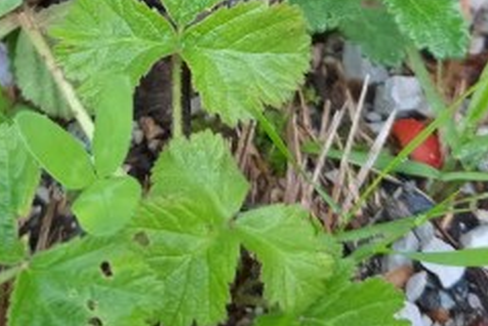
What depth would a depth sensor at the camera report for pixel (230, 35)? ~24.6 centimetres
From where this photo was taken, how far away is the plant stem @ (56, 72)? ~26.2 centimetres
For this image, determine the depth of the green plant @ (189, 19). ~24.9 centimetres
What's the length of the vector from pixel (230, 35) to the green plant @ (189, 19)? ~0.9 centimetres
quick q: pixel (29, 85) farther from cam than pixel (46, 277)? Reply YES or NO. YES
how far apart the plant stem @ (56, 72) and pixel (46, 277) ~5.2 centimetres
